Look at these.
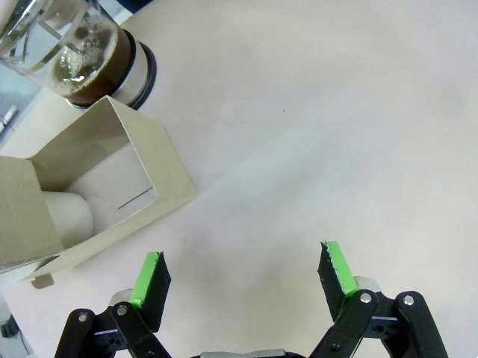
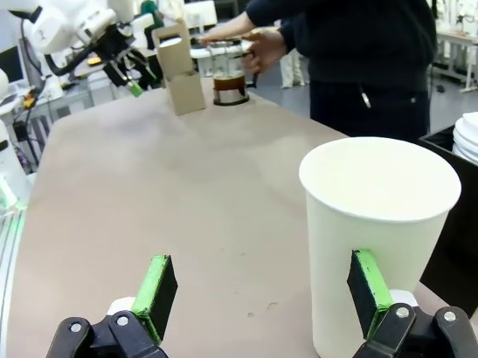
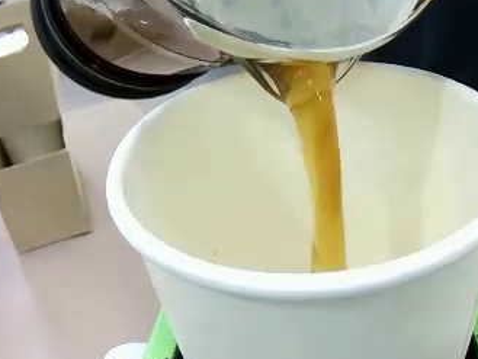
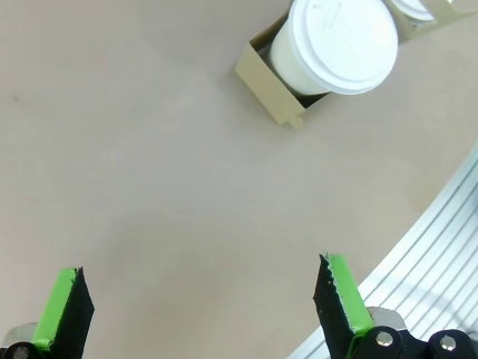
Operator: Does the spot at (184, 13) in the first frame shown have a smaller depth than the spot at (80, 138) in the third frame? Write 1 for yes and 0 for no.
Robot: 1
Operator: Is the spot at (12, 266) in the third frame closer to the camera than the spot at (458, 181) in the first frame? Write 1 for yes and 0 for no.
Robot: 0
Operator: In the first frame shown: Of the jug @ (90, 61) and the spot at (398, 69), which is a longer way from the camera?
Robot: the spot at (398, 69)
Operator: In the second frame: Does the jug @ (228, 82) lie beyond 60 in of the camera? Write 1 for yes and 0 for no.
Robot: 0
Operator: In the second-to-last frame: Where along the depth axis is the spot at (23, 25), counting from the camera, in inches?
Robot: 19.9 in
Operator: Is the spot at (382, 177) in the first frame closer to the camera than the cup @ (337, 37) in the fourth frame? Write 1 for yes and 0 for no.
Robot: 1
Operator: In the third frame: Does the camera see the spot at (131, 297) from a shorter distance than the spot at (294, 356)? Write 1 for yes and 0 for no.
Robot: 0
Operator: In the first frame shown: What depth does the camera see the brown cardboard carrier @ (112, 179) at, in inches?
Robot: 10.5 in
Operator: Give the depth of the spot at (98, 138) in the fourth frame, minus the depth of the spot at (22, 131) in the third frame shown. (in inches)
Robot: -5.7 in
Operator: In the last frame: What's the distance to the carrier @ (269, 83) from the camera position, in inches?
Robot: 16.0 in
